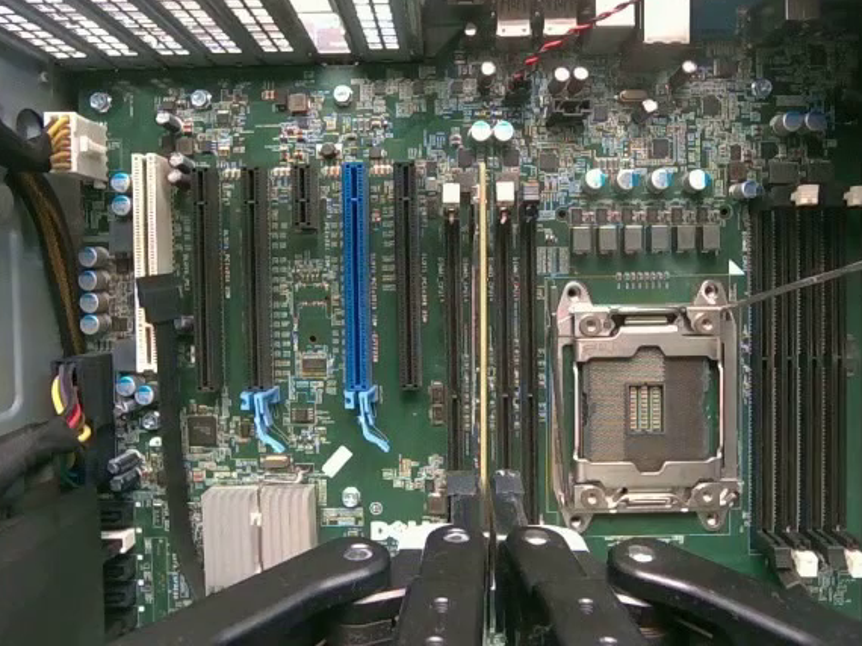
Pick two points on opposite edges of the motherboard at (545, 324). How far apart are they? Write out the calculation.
True size ≈ 31.5 cm
Edges: (87, 332), (861, 320)
Apparent size = √((861 - 87)² + (332 - 320)²) = 774 px
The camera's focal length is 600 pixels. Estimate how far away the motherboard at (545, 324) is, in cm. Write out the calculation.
Depth = focal length · true size / apparent size = 600 · 31.5 / 774 = 24.4 cm
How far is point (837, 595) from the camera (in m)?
0.245
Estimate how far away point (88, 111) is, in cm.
24.3
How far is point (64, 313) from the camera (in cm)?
23.7
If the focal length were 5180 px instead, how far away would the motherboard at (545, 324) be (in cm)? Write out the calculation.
Depth = focal length · true size / apparent size = 5180 · 31.5 / 774 = 210.8 cm
